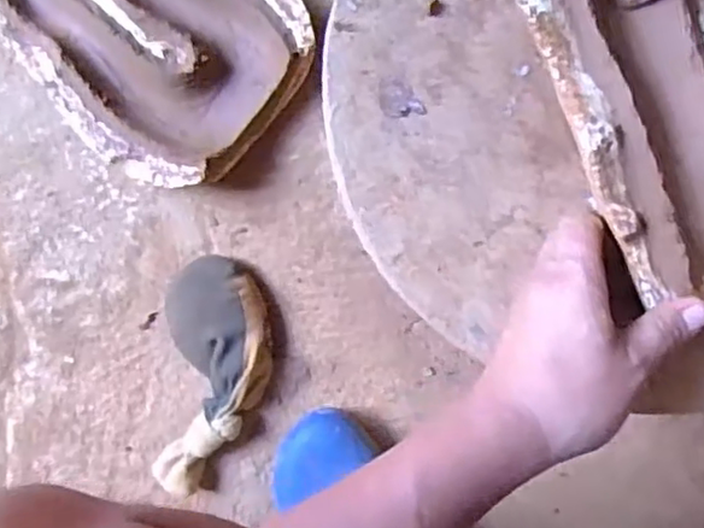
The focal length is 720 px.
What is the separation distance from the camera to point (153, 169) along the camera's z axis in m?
0.662

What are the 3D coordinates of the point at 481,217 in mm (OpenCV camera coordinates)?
(79, -29, 441)

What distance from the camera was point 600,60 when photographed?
1.270ft

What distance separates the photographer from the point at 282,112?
70.1cm

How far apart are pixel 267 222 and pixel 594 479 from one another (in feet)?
1.332

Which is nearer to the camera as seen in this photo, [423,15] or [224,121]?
[423,15]

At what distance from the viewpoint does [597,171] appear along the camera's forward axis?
1.244 ft

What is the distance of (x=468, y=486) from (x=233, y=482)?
1.411 ft

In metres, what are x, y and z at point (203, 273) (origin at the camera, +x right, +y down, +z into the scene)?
(-0.140, 0.008, 0.668)

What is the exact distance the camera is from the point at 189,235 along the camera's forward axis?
71.2 cm

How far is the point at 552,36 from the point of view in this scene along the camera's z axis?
0.387 m

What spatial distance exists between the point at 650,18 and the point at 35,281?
59.0cm

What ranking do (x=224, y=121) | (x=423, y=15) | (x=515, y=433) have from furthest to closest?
1. (x=224, y=121)
2. (x=423, y=15)
3. (x=515, y=433)

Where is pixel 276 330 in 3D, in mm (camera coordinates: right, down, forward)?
(-75, 65, 708)

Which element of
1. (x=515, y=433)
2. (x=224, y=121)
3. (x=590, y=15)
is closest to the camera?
(x=515, y=433)

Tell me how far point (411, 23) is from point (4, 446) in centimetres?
57.0

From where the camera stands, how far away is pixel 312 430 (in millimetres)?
681

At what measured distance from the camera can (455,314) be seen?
443 millimetres

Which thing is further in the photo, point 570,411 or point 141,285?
point 141,285

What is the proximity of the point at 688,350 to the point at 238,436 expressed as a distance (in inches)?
16.43

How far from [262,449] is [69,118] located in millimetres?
368

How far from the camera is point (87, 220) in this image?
71.0 cm

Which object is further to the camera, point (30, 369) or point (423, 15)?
point (30, 369)
